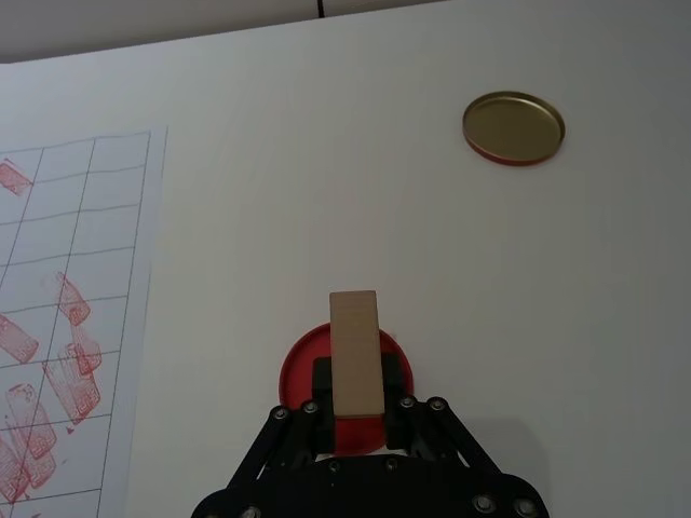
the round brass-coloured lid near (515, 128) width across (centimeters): 6.8
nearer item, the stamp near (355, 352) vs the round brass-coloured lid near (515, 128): stamp
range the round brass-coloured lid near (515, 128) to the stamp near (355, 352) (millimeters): 215
